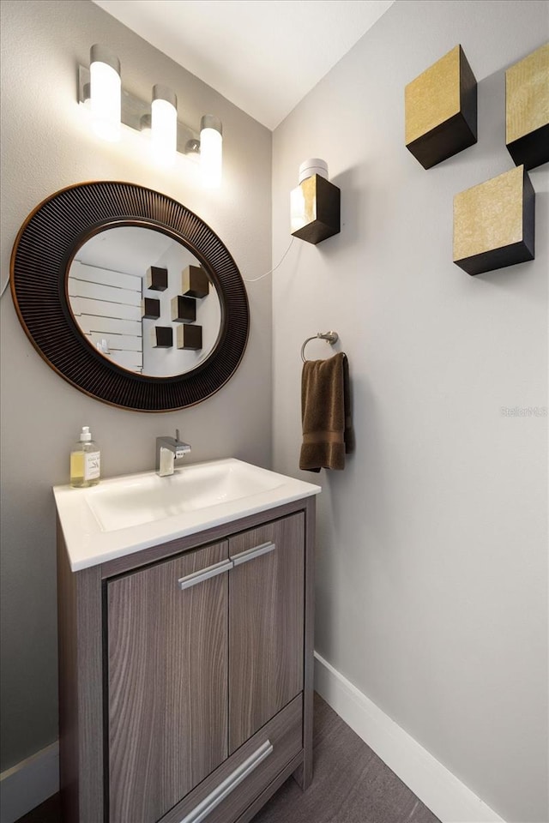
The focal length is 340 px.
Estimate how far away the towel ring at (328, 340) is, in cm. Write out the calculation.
Endpoints: (300, 353), (337, 334)
Real size ≈ 16.3 cm
Size in pixels = √((337 − 300)² + (353 − 334)²) = 42 px
Distance from the camera = focal length × real size / size in pixels = 340 × 16.3 / 42 = 132.0 cm
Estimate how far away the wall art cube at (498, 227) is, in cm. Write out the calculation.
Endpoints: (495, 176), (494, 270)
Real size ≈ 21.7 cm
Size in pixels = √((495 − 494)² + (270 − 176)²) = 94 px
Distance from the camera = focal length × real size / size in pixels = 340 × 21.7 / 94 = 78.5 cm
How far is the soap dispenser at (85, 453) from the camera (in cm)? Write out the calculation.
Endpoints: (85, 425), (84, 487)
Real size ≈ 19.2 cm
Size in pixels = √((85 − 84)² + (487 − 425)²) = 62 px
Distance from the camera = focal length × real size / size in pixels = 340 × 19.2 / 62 = 105.3 cm
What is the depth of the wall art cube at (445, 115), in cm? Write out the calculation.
Endpoints: (459, 45), (425, 169)
Real size ≈ 33.2 cm
Size in pixels = √((459 − 425)² + (169 − 45)²) = 129 px
Distance from the camera = focal length × real size / size in pixels = 340 × 33.2 / 129 = 87.5 cm
